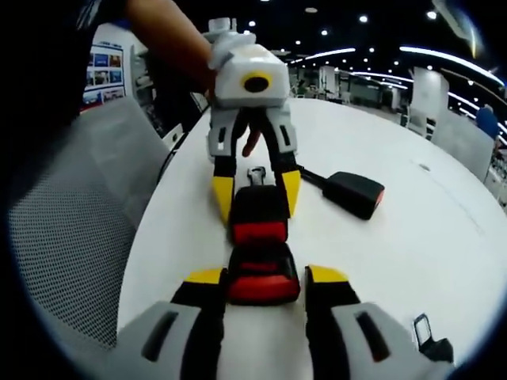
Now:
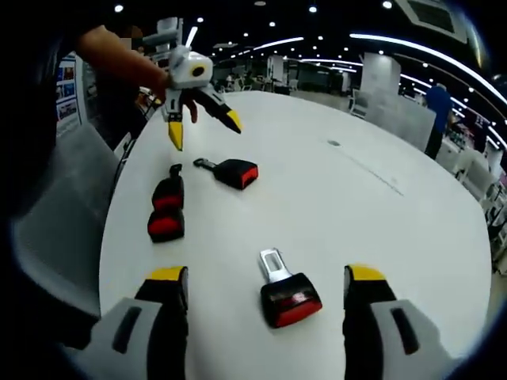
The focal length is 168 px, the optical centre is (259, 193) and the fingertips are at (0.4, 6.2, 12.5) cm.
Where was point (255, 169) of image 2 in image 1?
[382, 192]
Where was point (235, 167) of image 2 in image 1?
[362, 187]
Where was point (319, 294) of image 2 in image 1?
out of view
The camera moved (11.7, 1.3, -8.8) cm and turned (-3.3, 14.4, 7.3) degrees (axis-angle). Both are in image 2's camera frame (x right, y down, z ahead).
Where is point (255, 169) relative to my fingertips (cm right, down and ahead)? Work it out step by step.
In image 1: (382, 192)
Lens distortion: too large to triangulate
Depth by eye ≈ 29.0 cm
Right of the camera ≈ -0.6 cm
Down from the camera ≈ -4.3 cm
Offset = (right, down, depth) - fingertips = (-0.6, -4.3, 29.0) - (0.4, 6.2, 12.5) = (-1.0, -10.5, 16.5) cm
Between the fingers? no
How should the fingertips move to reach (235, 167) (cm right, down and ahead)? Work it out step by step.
In image 1: (362, 187)
Lens distortion: too large to triangulate
Depth by eye ≈ 28.5 cm
Right of the camera ≈ -4.1 cm
Down from the camera ≈ -4.6 cm
Offset = (right, down, depth) - fingertips = (-4.1, -4.6, 28.5) - (0.4, 6.2, 12.5) = (-4.5, -10.8, 16.0) cm
Between the fingers? no
